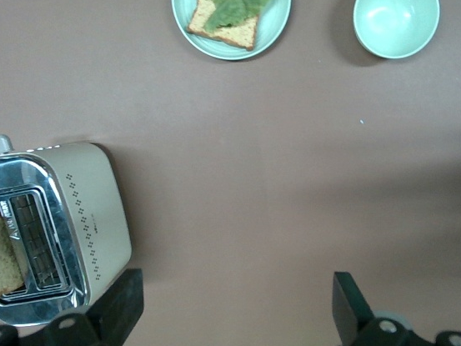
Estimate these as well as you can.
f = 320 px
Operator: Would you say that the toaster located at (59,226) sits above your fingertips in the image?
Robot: yes
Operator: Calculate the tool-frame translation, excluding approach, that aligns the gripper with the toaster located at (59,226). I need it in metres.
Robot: 0.26m to the left, 0.04m down
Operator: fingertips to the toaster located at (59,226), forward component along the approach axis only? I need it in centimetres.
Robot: roughly 27cm
